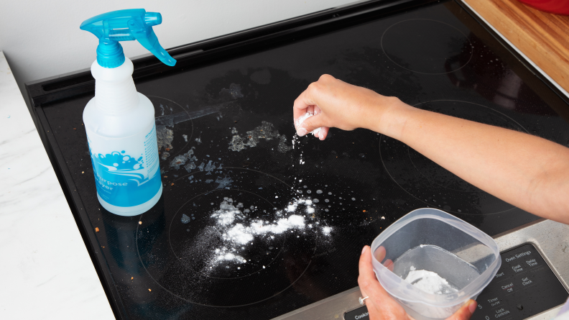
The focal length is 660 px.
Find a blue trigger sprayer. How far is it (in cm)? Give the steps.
Pixel: (123, 115)
Opposite edges: (120, 10), (126, 214)
Size in pixels = sqrt((126 - 120)^2 + (214 - 10)^2) = 204 px
Real size: about 25.9 cm
Depth = focal length * real size / size in pixels = 660 * 25.9 / 204 = 83.8 cm
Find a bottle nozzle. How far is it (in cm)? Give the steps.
Pixel: (125, 32)
Opposite edges: (80, 27), (157, 38)
Size in pixels = sqrt((157 - 80)^2 + (38 - 27)^2) = 78 px
Real size: about 9.4 cm
Depth = focal length * real size / size in pixels = 660 * 9.4 / 78 = 79.5 cm
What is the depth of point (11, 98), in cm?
102.2
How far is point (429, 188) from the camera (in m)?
1.02
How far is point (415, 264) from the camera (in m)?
0.93
